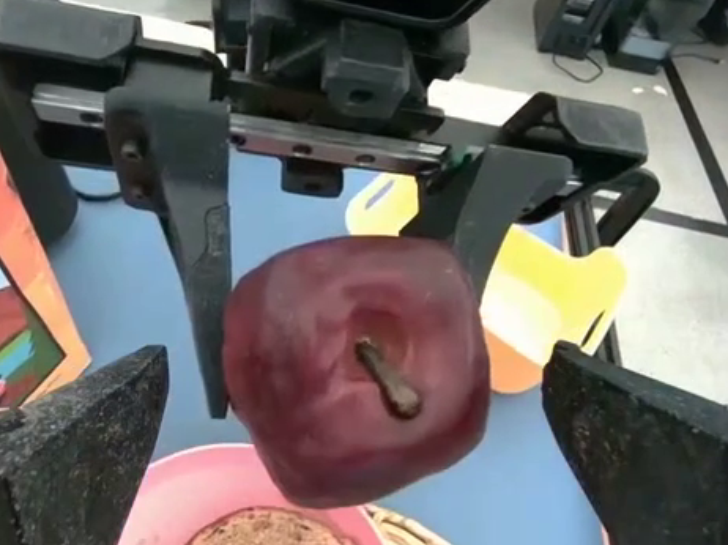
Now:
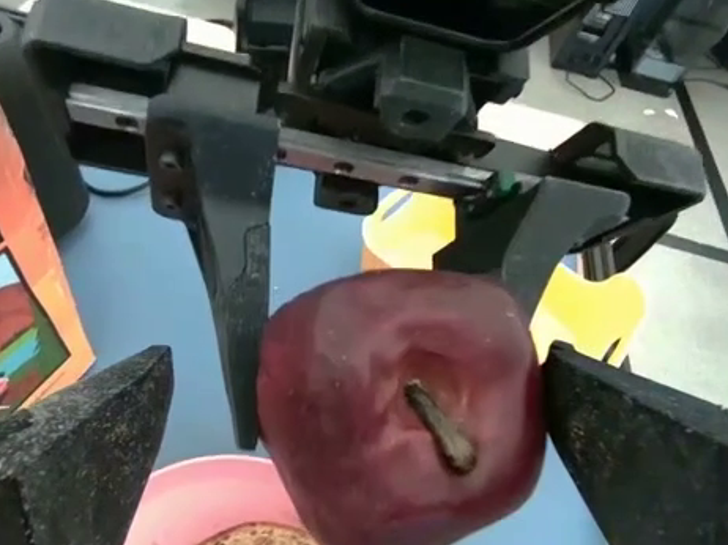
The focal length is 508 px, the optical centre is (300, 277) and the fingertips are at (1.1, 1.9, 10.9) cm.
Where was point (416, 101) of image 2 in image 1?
[359, 80]
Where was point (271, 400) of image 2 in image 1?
[232, 364]
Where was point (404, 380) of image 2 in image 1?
[353, 337]
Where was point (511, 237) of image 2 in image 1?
[462, 205]
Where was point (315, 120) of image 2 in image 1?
[271, 106]
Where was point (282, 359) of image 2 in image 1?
[239, 325]
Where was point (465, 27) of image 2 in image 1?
[401, 8]
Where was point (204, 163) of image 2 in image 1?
[161, 149]
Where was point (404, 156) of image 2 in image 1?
[360, 136]
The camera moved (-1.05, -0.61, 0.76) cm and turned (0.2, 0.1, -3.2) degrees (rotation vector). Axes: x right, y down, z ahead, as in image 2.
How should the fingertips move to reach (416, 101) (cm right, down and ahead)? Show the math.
In image 1: (359, 80)
Lens distortion: small
Without the rotation = (359, 80) rotated by (-0.2, -0.1, 3.2) degrees = (369, 86)
Shift in x = 369 - 416 = -47 px
Pixels from centre = 369 - 300 = 69 px
Depth = (focal length * move right - pixels from centre * move ahead) / shift = (508 * (-1.05) - 69 * 0.76) / (-47) = (-533.4 - 52.44) / (-47) = -585.84 / (-47) = 12.5 cm
Right of the camera = (x - centre x) * depth / focal length = (416 - 300) * 12.5 / 508 = 2.9 cm
Down from the camera = (y - centre y) * depth / focal length = (101 - 277) * 12.5 / 508 = -4.3 cm
From the fingertips = (right, down, depth) - fingertips = (2.9, -4.3, 12.5) - (1.1, 1.9, 10.9) = (1.8, -6.2, 1.6) cm
Between the fingers? no
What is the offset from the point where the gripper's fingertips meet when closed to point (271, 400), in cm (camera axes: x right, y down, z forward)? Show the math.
In image 1: (232, 364)
Lens distortion: small
Without the rotation = (232, 364) rotated by (-0.2, -0.1, 3.2) degrees = (226, 362)
Shift in x = 226 - 271 = -45 px
Pixels from centre = 226 - 300 = -74 px
Depth = (focal length * move right - pixels from centre * move ahead) / shift = (508 * (-1.05) - (-74) * 0.76) / (-45) = (-533.4 - (-56.24)) / (-45) = -477.16 / (-45) = 10.6 cm
Right of the camera = (x - centre x) * depth / focal length = (271 - 300) * 10.6 / 508 = -0.6 cm
Down from the camera = (y - centre y) * depth / focal length = (400 - 277) * 10.6 / 508 = 2.6 cm
From the fingertips = (right, down, depth) - fingertips = (-0.6, 2.6, 10.6) - (1.1, 1.9, 10.9) = (-1.7, 0.7, -0.3) cm
Between the fingers? yes
